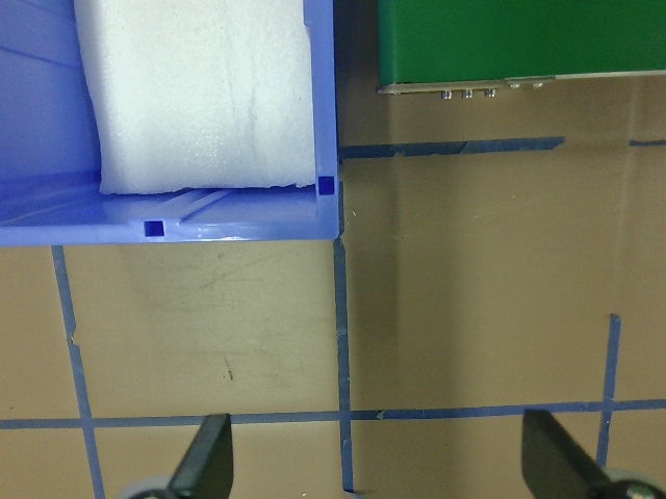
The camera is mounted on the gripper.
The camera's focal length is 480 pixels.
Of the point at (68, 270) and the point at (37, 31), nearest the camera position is the point at (37, 31).
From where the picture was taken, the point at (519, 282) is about 42 cm away.
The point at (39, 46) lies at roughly 30 cm from the camera.
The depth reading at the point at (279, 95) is 35 cm.
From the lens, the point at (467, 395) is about 44 cm away.
